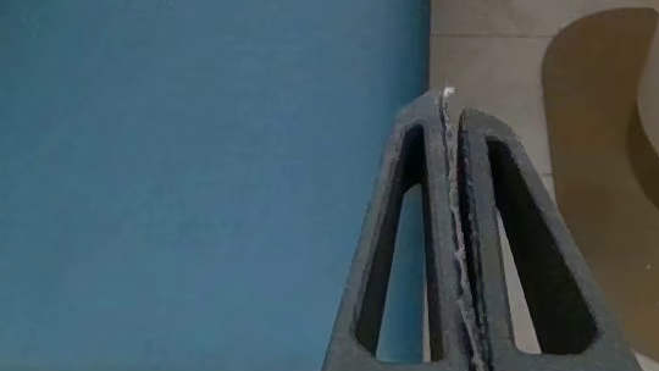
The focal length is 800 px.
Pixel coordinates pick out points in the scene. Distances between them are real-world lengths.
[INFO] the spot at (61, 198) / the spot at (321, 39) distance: 281 mm
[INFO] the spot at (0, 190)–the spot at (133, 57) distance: 181 mm
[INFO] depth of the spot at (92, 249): 640 mm
